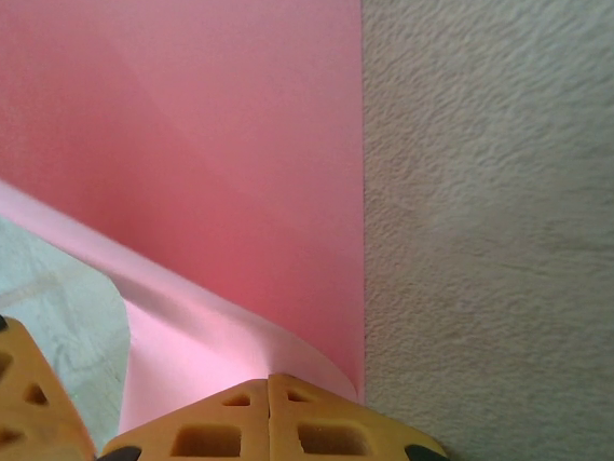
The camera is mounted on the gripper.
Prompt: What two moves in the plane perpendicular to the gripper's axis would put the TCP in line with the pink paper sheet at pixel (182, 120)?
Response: Left 18 millimetres, up 57 millimetres

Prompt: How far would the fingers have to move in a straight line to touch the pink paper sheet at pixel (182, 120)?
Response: Approx. 61 millimetres

